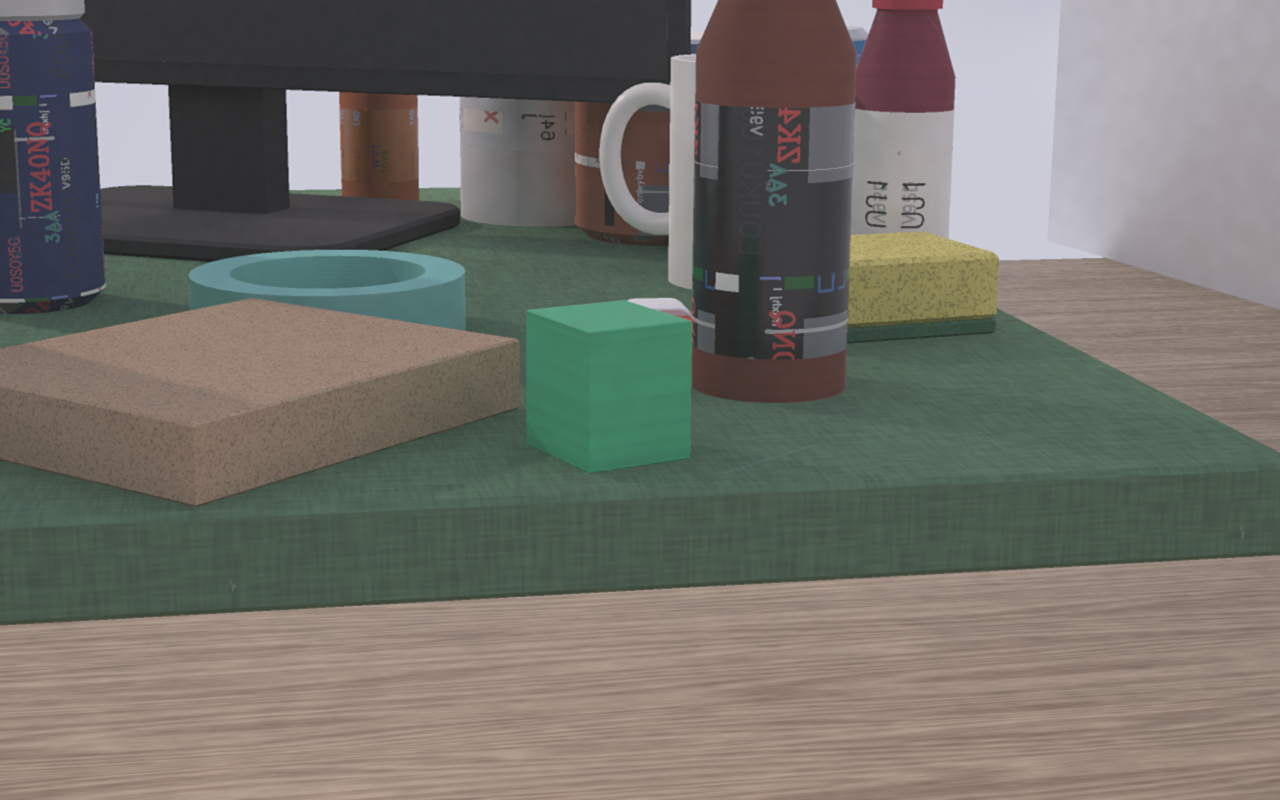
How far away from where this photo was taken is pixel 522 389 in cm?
69.8

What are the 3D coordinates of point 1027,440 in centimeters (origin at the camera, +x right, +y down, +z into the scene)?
(12.2, 1.3, 63.5)

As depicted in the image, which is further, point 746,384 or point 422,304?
point 422,304

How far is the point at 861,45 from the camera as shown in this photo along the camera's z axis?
94.3 centimetres

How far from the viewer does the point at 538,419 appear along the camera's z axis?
61.6cm

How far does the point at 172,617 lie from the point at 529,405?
2.24 meters

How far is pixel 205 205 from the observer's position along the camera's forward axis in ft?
3.44

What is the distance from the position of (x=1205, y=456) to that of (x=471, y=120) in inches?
21.78

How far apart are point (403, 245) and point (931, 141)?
0.29 metres

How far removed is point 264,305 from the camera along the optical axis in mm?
718

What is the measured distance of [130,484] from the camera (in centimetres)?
56.8

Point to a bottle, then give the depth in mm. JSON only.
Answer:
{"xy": [903, 122], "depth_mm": 844}

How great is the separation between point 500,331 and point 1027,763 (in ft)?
5.41

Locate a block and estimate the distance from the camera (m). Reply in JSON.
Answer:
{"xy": [608, 385], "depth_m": 0.589}

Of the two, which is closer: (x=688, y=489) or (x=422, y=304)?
(x=688, y=489)

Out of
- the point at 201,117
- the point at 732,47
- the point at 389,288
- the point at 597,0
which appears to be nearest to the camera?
the point at 732,47

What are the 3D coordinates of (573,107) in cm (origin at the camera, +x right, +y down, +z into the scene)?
(-3.5, -15.4, 106.0)

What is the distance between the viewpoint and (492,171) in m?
1.07

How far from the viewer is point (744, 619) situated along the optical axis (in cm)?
277.1
